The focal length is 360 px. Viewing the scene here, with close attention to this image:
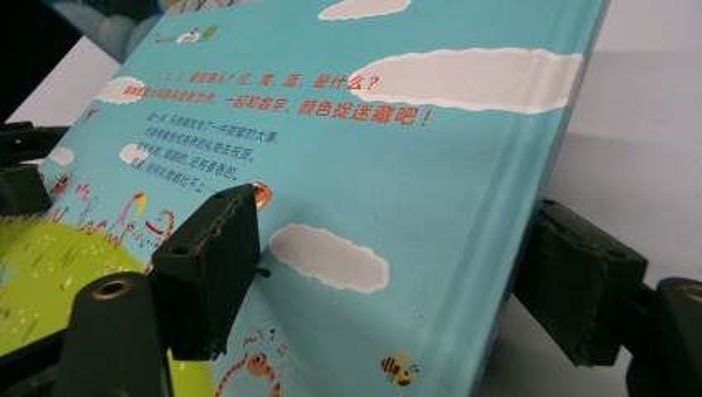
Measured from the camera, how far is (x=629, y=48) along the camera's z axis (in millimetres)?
155

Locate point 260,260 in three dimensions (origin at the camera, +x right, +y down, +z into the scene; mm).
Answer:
(-24, 17, 96)

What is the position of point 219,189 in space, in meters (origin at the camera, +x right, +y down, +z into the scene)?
(-0.046, -0.003, 0.127)

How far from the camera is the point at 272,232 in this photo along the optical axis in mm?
98

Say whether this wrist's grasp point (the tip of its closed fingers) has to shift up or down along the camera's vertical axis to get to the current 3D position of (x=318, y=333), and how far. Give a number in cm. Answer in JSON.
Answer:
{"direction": "down", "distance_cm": 2.4}

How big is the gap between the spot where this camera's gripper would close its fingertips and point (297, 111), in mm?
48

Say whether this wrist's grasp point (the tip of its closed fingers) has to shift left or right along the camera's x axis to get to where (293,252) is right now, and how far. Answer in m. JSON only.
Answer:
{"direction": "left", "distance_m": 0.023}

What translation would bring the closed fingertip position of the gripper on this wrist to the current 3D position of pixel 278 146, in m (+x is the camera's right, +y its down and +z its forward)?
(-0.033, -0.024, 0.008)

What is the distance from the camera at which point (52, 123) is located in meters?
0.376

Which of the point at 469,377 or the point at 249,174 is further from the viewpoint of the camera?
the point at 249,174

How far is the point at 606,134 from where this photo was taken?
5.56 inches

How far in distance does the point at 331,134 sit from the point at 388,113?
1.9cm

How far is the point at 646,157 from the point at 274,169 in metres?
0.134

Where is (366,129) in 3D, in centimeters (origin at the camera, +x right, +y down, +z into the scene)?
(0.5, -1.9, 9.9)

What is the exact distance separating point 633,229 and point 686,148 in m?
0.037

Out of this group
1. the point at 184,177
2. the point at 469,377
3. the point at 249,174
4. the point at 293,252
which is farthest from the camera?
the point at 184,177

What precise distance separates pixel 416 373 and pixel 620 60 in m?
0.165

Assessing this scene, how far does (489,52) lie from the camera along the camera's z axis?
0.092 m

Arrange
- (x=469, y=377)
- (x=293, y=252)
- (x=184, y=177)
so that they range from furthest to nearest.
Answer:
(x=184, y=177) → (x=293, y=252) → (x=469, y=377)

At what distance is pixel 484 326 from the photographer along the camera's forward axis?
66mm

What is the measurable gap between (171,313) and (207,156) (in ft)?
0.294

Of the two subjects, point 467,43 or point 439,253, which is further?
point 467,43

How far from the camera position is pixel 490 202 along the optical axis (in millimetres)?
75

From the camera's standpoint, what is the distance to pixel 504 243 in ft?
0.233

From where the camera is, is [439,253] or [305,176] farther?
[305,176]

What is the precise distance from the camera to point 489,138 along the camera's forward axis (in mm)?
82

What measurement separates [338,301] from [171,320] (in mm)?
34
